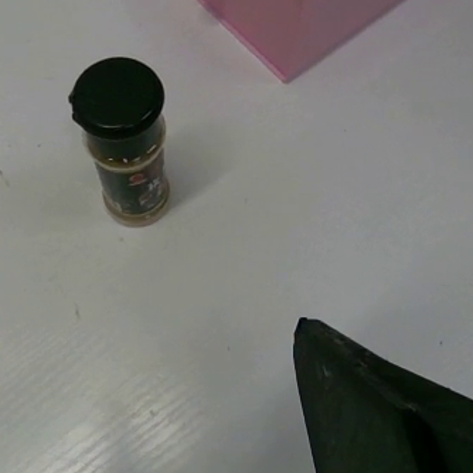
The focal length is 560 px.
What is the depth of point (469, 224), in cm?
32.0
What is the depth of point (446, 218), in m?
0.322
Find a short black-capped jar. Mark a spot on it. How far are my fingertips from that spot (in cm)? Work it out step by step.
Where the fingertips would meet: at (140, 328), depth ≈ 14.9 cm
Short black-capped jar: at (116, 98), depth ≈ 23.8 cm
Ahead = object depth - fingertip depth = 23.8 - 14.9 = 8.9 cm
Right of the fingertips ≈ -1.4 cm
Down from the fingertips ≈ -8.8 cm
Total distance = √(ahead² + right² + down²) = √(8.9² + (-1.4)² + (-8.8)²) = 12.6 cm
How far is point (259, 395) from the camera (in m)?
0.294
